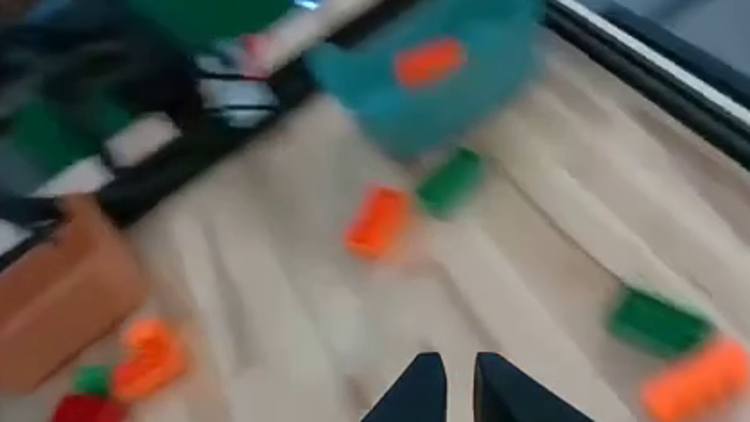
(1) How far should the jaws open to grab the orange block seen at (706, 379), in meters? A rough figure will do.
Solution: 0.03 meters
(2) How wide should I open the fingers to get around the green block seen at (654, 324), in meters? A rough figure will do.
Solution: 0.04 meters
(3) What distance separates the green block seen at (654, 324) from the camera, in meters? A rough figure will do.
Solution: 0.38 meters
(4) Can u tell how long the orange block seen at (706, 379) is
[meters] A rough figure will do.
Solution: 0.07 meters
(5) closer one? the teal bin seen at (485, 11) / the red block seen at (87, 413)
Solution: the red block
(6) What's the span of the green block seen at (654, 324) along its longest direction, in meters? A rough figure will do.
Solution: 0.06 meters
